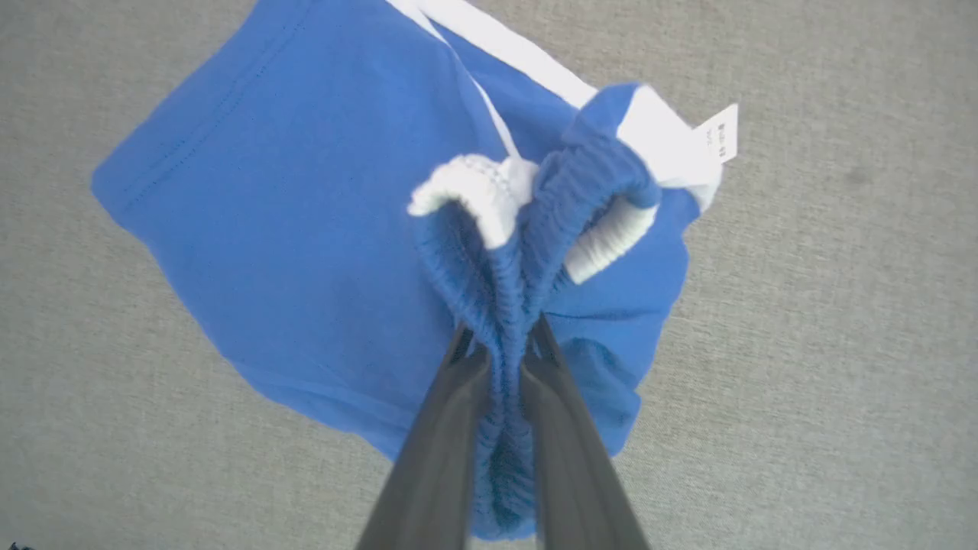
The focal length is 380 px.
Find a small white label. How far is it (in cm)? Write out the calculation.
Position in the image: (723, 134)
Opposite edges: (714, 115), (737, 148)
Size in the image = sqrt((737 - 714)**2 + (148 - 115)**2) = 40 px
Physical size ~ 1.7 cm
Distance from the camera = focal length * physical size / size in the image = 380 * 1.7 / 40 = 16.1 cm
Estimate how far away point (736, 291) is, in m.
0.15
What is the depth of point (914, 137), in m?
0.15
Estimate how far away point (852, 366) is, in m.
0.15
